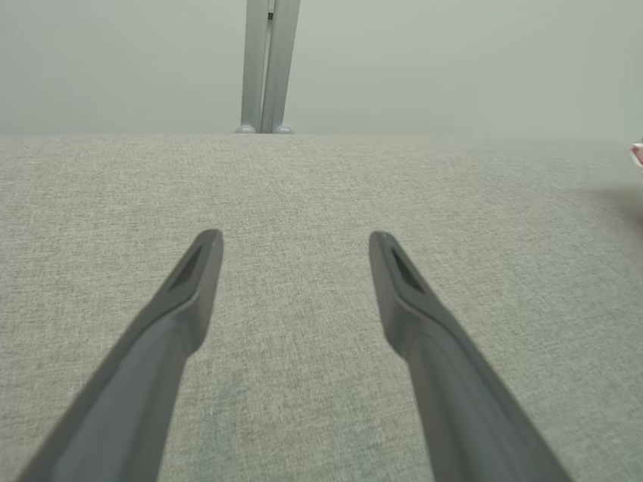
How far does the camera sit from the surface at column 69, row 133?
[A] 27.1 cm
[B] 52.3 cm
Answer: [B]
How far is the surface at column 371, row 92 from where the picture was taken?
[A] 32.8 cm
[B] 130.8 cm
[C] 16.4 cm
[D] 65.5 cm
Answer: [D]
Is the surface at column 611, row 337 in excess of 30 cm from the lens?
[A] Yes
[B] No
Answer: [B]
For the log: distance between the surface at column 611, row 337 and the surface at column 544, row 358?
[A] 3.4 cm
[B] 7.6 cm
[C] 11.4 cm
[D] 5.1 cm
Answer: [D]
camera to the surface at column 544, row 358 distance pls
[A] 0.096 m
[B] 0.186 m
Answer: [B]
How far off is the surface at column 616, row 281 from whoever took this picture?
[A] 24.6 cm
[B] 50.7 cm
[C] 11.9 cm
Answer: [A]
